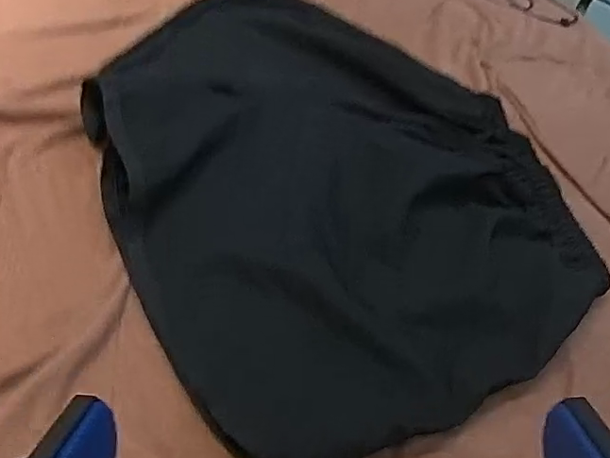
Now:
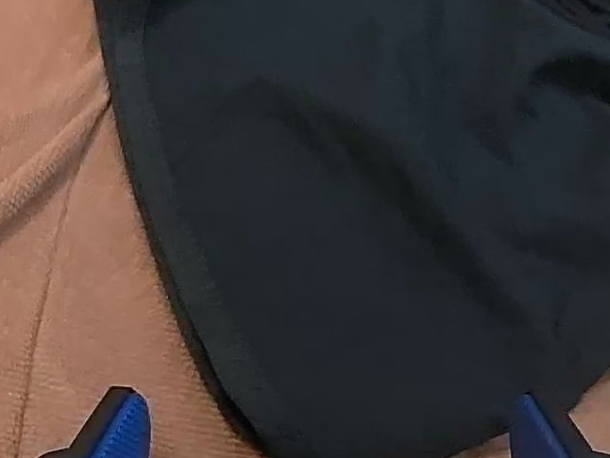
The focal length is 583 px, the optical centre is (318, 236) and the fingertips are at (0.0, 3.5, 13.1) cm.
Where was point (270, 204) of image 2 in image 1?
[235, 327]
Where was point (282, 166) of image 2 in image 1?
[240, 304]
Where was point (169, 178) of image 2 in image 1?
[174, 324]
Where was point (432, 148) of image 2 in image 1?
[337, 274]
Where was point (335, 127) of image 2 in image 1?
[270, 274]
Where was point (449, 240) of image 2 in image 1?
[353, 329]
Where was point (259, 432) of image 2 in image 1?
[248, 452]
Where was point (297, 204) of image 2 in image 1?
[252, 324]
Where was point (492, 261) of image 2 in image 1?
[386, 339]
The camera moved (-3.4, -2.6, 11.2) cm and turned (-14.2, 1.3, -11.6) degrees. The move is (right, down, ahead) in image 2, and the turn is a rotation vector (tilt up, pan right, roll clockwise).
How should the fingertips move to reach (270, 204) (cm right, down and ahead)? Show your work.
Same point in image 1: (235, 327)
Lens distortion: small
Corrected for the turn = (235, 327) rotated by (14.2, -1.3, 11.6) degrees = (220, 163)
Shift in x = 220 - 270 = -50 px
Pixels from centre = 220 - 318 = -98 px
Depth = (focal length * move right - pixels from centre * move ahead) / shift = (583 * (-3.4) - (-98) * 11.2) / (-50) = (-1982.2 - (-1097.6)) / (-50) = -884.6 / (-50) = 17.7 cm
Right of the camera = (x - centre x) * depth / focal length = (270 - 318) * 17.7 / 583 = -1.5 cm
Down from the camera = (y - centre y) * depth / focal length = (204 - 236) * 17.7 / 583 = -1.0 cm
From the fingertips = (right, down, depth) - fingertips = (-1.5, -1.0, 17.7) - (0.0, 3.5, 13.1) = (-1.5, -4.5, 4.6) cm
Is that point where the fingertips would close? no
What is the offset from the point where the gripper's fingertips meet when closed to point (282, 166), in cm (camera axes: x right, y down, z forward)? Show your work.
Same point in image 1: (240, 304)
Lens distortion: small
Corrected for the turn = (240, 304) rotated by (14.2, -1.3, 11.6) degrees = (229, 141)
Shift in x = 229 - 282 = -53 px
Pixels from centre = 229 - 318 = -89 px
Depth = (focal length * move right - pixels from centre * move ahead) / shift = (583 * (-3.4) - (-89) * 11.2) / (-53) = (-1982.2 - (-996.8)) / (-53) = -985.4 / (-53) = 18.6 cm
Right of the camera = (x - centre x) * depth / focal length = (282 - 318) * 18.6 / 583 = -1.1 cm
Down from the camera = (y - centre y) * depth / focal length = (166 - 236) * 18.6 / 583 = -2.2 cm
From the fingertips = (right, down, depth) - fingertips = (-1.1, -2.2, 18.6) - (0.0, 3.5, 13.1) = (-1.1, -5.7, 5.5) cm
Is that point where the fingertips would close? no
